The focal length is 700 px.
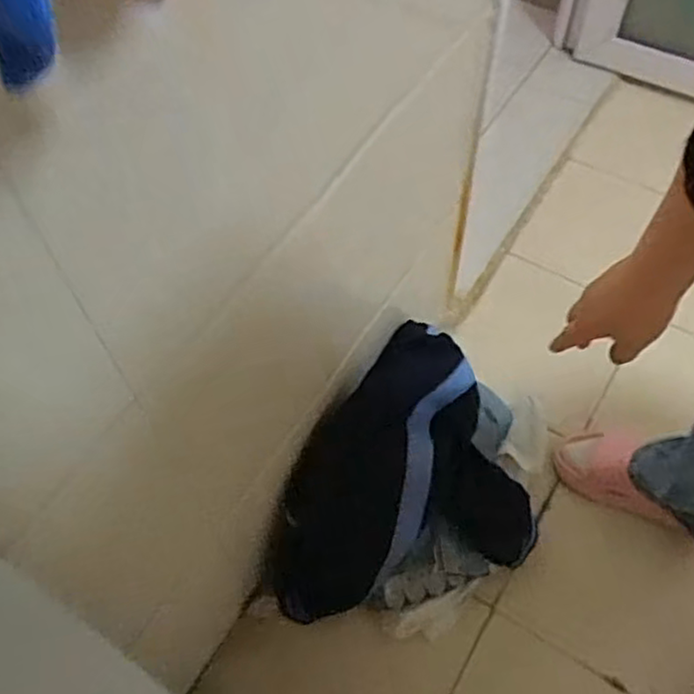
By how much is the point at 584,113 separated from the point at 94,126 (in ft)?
4.560

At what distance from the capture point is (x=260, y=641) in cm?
93.6

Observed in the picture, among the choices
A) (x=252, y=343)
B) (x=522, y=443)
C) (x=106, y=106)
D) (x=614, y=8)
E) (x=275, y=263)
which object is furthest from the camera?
(x=614, y=8)

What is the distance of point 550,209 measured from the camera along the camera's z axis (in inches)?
54.08

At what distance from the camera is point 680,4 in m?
1.492

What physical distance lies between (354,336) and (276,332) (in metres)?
0.206

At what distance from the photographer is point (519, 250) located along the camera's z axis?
1335mm

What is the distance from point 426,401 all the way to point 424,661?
357mm

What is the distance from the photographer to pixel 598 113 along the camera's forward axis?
60.55 inches

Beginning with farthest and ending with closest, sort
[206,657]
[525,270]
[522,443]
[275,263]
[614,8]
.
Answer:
[614,8] > [525,270] > [522,443] > [206,657] > [275,263]

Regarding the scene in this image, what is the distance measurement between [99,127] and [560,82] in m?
1.419

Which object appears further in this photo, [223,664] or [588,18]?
[588,18]

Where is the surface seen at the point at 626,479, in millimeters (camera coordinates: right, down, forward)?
(424, 200, 1067)

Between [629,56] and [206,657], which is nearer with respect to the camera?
[206,657]

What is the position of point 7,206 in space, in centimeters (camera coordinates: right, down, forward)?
(-16.4, -6.8, 34.1)

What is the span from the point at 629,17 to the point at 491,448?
1.061m

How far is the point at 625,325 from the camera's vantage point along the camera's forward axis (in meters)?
0.540

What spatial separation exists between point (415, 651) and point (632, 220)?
93.2 cm

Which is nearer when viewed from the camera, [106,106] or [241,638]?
[106,106]

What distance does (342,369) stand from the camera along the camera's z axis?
91.1 cm

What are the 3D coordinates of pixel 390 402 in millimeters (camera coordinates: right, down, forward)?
(57, 73, 925)

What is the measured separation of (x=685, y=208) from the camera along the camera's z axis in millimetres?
450

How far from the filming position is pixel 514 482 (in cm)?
101.0
